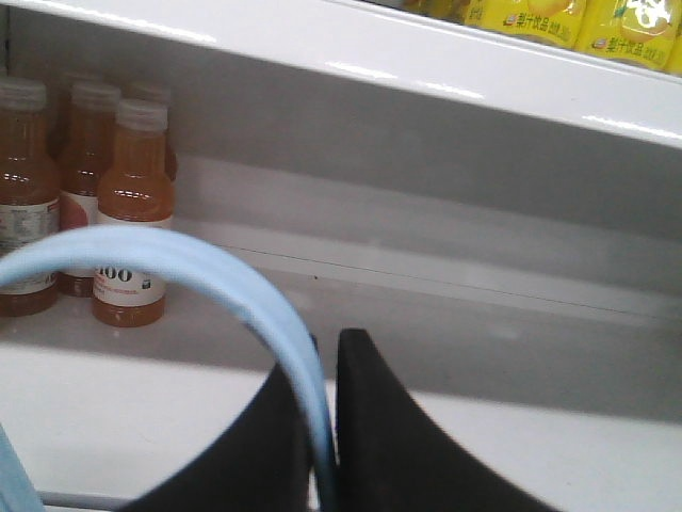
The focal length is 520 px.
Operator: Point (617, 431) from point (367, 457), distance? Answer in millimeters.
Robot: about 533 millimeters
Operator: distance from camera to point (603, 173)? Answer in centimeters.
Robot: about 60.9 centimeters
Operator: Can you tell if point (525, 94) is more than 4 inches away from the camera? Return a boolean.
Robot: true
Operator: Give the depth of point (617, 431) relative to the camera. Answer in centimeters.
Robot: about 50.6 centimeters
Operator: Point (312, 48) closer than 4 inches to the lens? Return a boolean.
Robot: false
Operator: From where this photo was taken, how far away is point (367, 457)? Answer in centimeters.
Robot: about 7.2 centimeters
